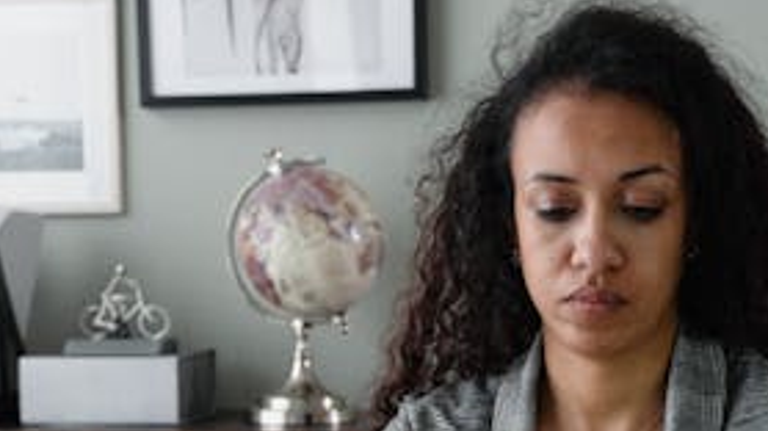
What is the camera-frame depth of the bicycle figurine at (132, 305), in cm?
275.2
